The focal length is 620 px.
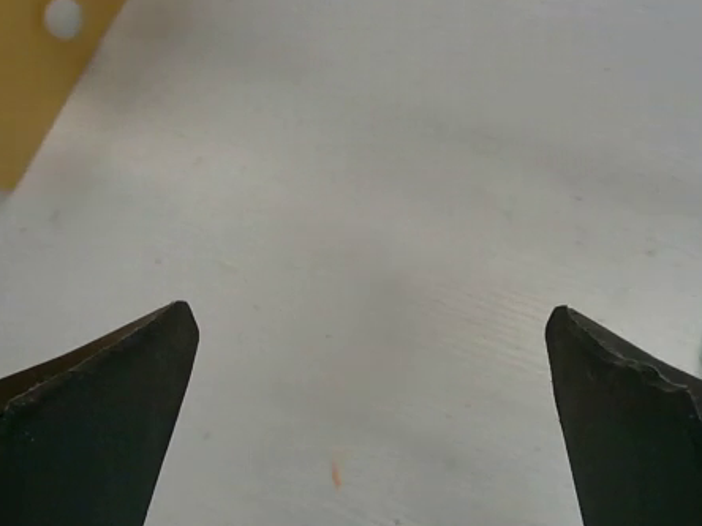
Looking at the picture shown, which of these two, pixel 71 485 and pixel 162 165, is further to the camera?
pixel 162 165

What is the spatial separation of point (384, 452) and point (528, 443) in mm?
62

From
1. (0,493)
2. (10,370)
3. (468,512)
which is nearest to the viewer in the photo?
(0,493)

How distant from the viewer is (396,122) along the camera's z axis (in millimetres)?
307

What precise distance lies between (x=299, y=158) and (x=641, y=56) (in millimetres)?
175

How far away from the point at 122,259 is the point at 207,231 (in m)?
0.047

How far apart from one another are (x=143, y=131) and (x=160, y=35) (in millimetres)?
58

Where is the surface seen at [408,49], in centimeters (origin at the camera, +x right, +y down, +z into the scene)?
(3.0, -11.0, 31.5)

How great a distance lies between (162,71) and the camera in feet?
1.125

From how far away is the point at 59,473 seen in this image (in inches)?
3.77

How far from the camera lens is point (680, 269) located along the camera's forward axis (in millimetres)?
263

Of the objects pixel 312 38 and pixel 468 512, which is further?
pixel 312 38

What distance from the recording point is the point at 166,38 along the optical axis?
348 mm

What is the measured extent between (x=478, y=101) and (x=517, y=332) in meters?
0.115

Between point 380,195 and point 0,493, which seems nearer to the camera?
point 0,493

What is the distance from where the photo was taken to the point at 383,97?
31.2cm

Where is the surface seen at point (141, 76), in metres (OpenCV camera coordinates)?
(-0.114, -0.102, 0.345)

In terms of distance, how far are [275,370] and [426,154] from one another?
0.125 metres

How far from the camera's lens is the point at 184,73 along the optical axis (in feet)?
1.115

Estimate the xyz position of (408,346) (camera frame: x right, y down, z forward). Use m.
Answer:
(0.026, 0.038, 0.281)

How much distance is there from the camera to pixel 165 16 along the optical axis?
1.152 ft

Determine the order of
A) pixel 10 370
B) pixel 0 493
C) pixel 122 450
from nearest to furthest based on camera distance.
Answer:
pixel 0 493 < pixel 122 450 < pixel 10 370

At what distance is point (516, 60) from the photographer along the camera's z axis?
30.1cm
